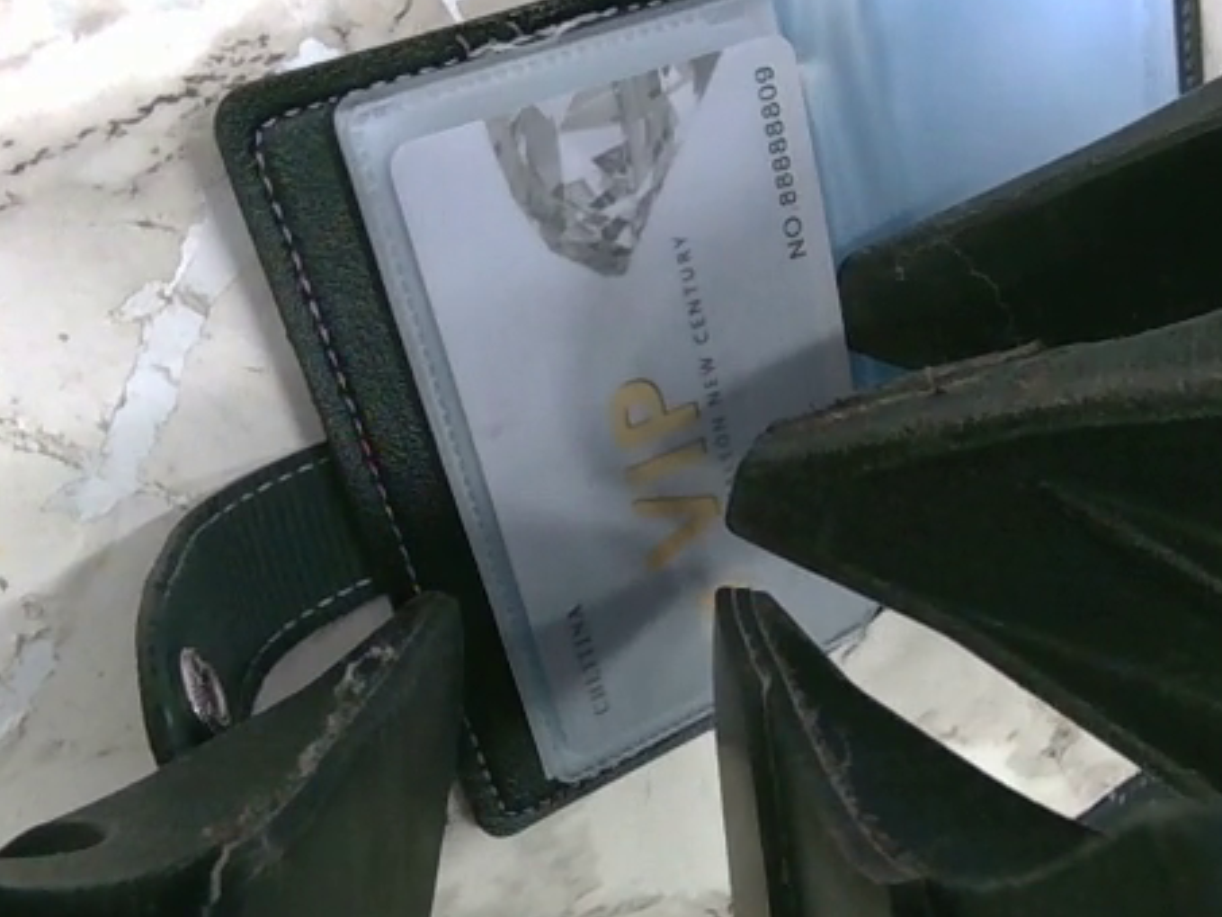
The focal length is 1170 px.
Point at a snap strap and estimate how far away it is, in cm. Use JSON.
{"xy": [236, 616], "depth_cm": 13.6}
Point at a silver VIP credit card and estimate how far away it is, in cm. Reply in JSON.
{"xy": [627, 346], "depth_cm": 15.1}
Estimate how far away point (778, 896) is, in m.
0.089
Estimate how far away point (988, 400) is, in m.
0.112
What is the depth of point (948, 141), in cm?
16.9
